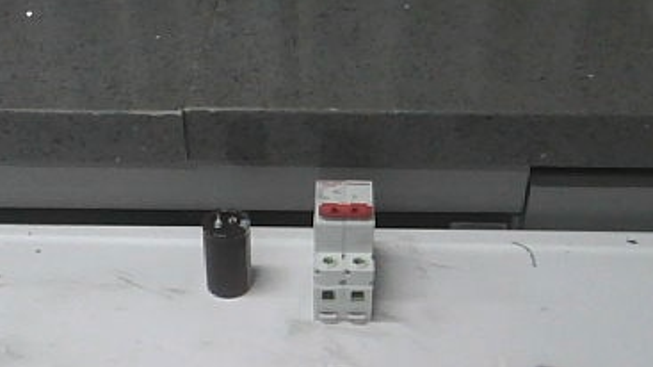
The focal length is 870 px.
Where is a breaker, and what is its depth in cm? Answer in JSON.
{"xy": [344, 202], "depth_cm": 51.0}
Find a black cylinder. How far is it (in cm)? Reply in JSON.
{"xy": [225, 228], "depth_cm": 52.8}
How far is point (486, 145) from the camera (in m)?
0.552
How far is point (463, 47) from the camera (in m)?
0.607
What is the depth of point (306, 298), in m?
0.550
